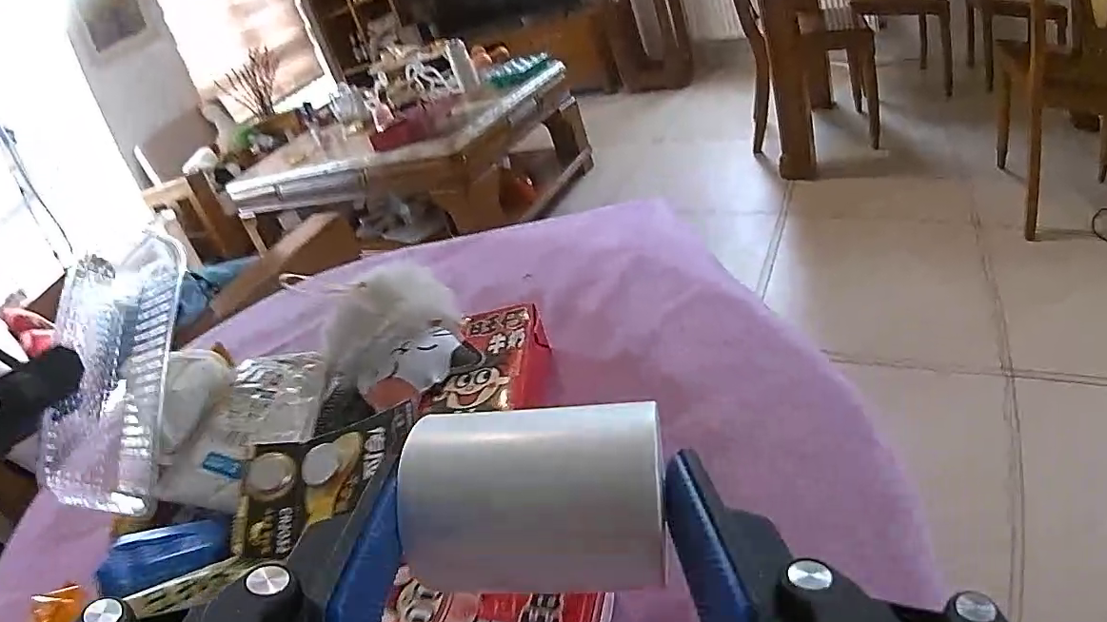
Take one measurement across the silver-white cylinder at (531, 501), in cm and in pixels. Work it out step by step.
Physical size: about 3.8 cm
Edges: (526, 409), (536, 591)
Size in the image = sqrt((536 - 526)^2 + (591 - 409)^2) = 182 px
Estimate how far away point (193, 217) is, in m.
2.71
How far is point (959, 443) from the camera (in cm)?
87.4
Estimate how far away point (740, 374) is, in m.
0.23
